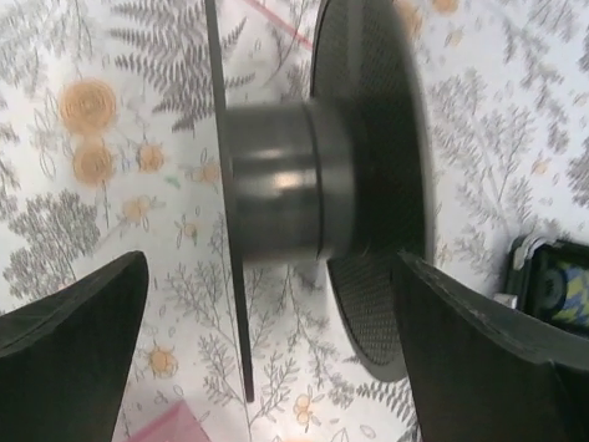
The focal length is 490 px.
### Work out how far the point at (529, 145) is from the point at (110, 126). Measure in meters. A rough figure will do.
0.31 m

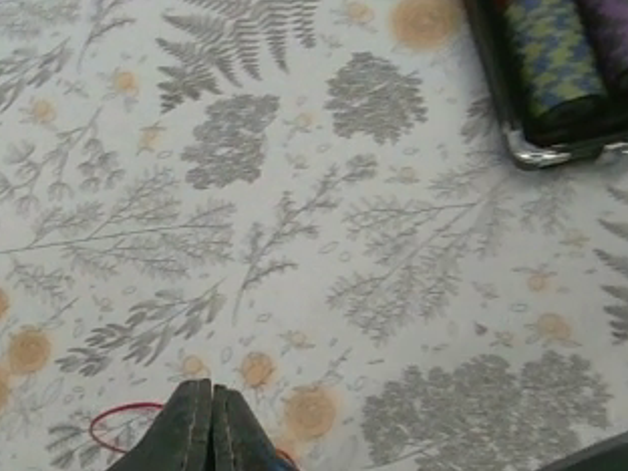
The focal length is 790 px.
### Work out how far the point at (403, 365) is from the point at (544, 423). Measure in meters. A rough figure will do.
0.08 m

